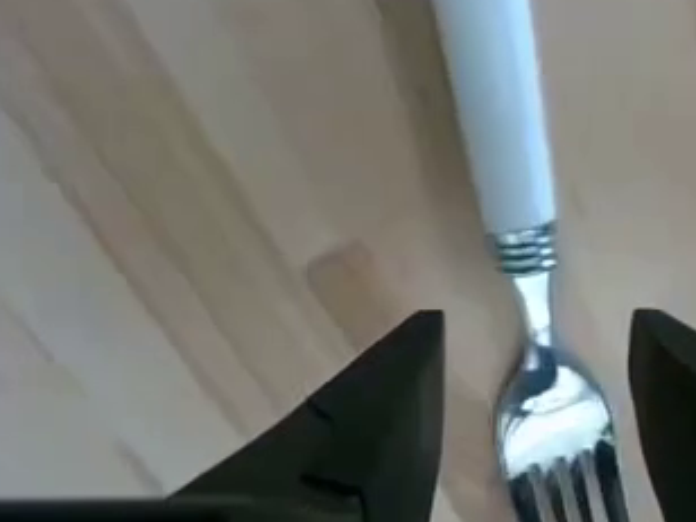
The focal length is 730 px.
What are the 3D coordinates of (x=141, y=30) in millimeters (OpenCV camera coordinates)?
(-33, -38, 126)

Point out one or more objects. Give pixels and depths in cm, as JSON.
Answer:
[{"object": "white-handled fork", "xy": [484, 73], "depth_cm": 11.8}]

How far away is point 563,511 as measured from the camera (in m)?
0.15

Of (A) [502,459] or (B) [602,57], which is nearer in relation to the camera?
(B) [602,57]

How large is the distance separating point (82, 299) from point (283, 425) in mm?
79

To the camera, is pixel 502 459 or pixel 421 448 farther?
pixel 502 459

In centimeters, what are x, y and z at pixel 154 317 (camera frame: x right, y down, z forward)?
(-3.4, 1.0, 14.1)

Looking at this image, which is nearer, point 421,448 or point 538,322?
point 421,448

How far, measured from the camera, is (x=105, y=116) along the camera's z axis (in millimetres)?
131

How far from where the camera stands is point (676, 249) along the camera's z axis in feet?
0.44

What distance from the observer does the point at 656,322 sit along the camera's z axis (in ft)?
0.32

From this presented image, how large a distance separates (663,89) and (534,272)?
41 mm

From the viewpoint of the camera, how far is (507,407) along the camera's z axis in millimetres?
143

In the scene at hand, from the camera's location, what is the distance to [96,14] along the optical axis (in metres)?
0.13

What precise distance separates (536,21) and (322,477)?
0.09 meters

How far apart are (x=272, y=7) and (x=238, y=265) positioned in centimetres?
4.5

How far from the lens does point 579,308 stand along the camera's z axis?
139 millimetres

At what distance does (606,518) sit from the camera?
150 mm
